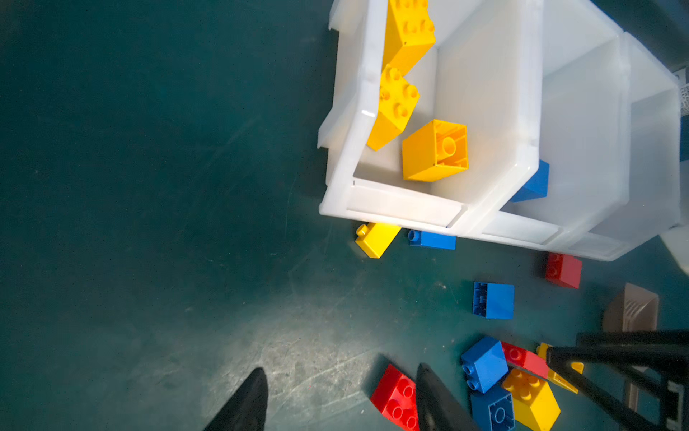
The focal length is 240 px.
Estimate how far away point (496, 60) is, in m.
0.174
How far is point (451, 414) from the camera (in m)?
0.067
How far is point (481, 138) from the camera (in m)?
0.177
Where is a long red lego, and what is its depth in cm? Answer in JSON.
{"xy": [395, 397], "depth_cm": 18.4}
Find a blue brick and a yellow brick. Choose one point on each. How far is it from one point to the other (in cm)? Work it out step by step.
Blue brick: pixel (432, 239), depth ≈ 20.4 cm
Yellow brick: pixel (376, 239), depth ≈ 18.4 cm
Offset across the image ≈ 5.1 cm
Depth offset = 20.4 − 18.4 = 2.0 cm
Distance = √(offset across the image² + depth offset²) = √(5.1² + 2.0²) = 5.5 cm
